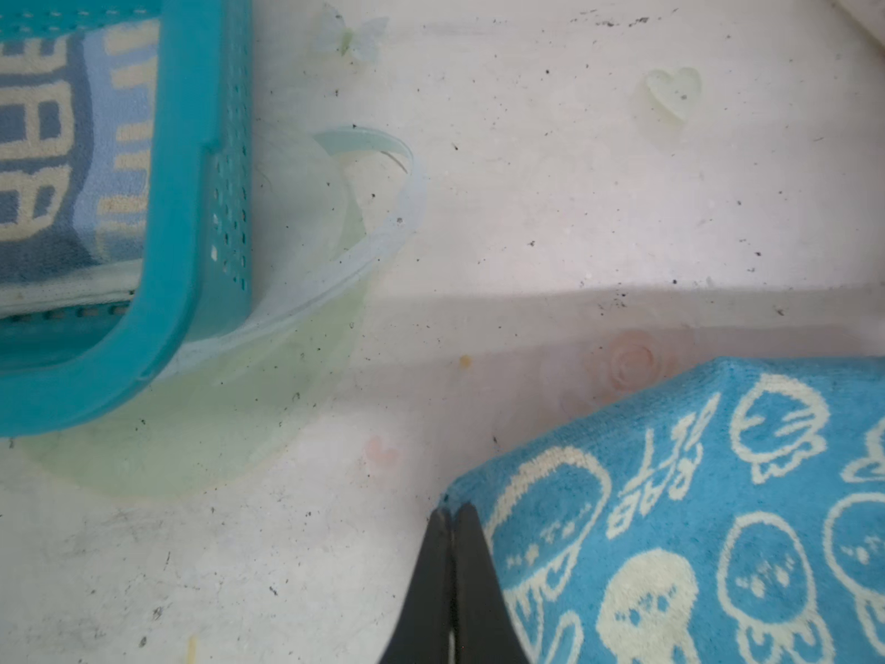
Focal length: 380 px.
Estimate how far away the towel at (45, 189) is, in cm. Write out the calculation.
True span ≈ 12.3 cm
Endpoints: (45, 38), (45, 309)
Span in pixels = 309 − 38 = 271 px
Distance from the camera = focal length × true span ÷ span in pixels = 380 × 12.3 ÷ 271 = 17.2 cm
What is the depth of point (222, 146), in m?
0.098
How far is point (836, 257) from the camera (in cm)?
21.0
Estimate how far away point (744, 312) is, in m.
0.203
